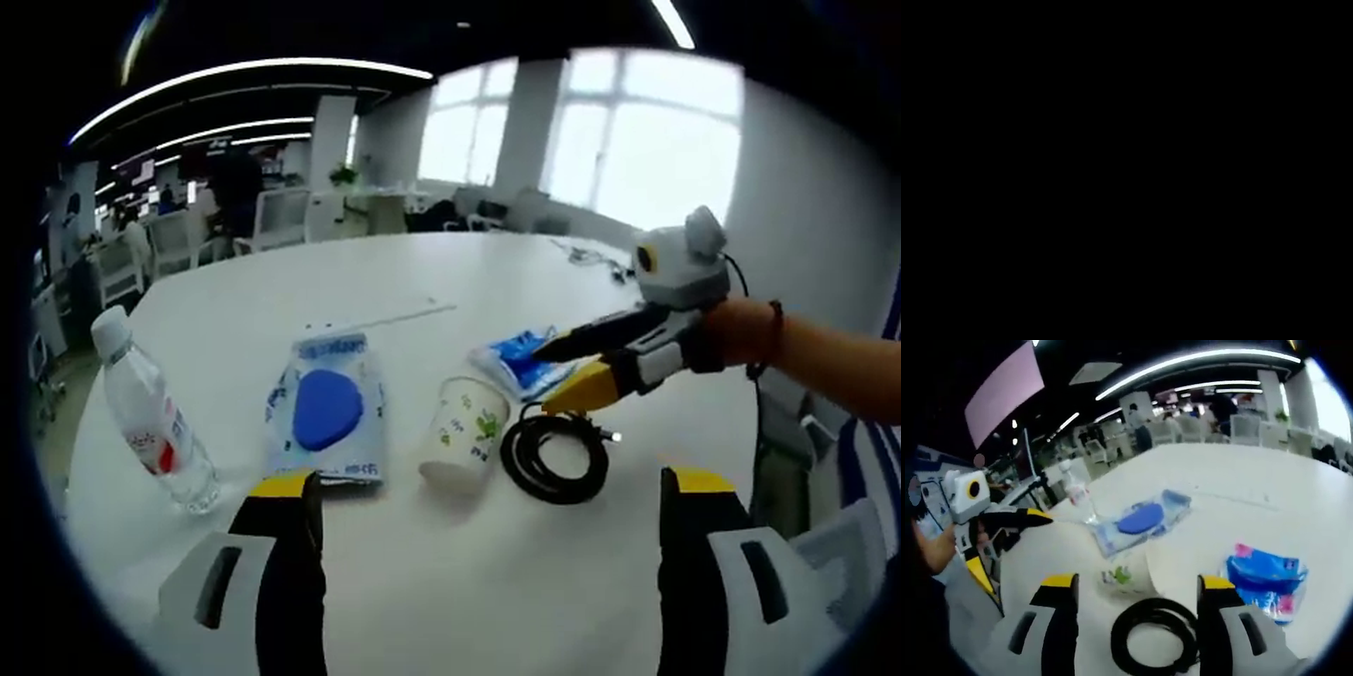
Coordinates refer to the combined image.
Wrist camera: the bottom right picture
From where the camera sits, does the pouch at pixel (x=1143, y=520) lie nearer than the point at (x=1105, y=425)?
[1] Yes
[2] No
[1] Yes
I'm wondering how far the pouch at pixel (x=1143, y=520) is from the cup at pixel (x=1130, y=575).
[1] 0.079 m
[2] 0.162 m
[3] 0.038 m
[4] 0.334 m
[2] 0.162 m
Estimate the distance between the camera and the cup at pixel (x=1130, y=575).
[1] 0.271 m
[2] 0.160 m
[2] 0.160 m
If I drew a straight line from the bottle at pixel (x=1076, y=490) to the point at (x=1230, y=455), how long would it be?
[1] 0.101 m
[2] 0.185 m
[3] 0.622 m
[4] 0.339 m
[3] 0.622 m
Give me the depth of the bottle at pixel (x=1076, y=490).
[1] 0.676 m
[2] 0.338 m
[2] 0.338 m
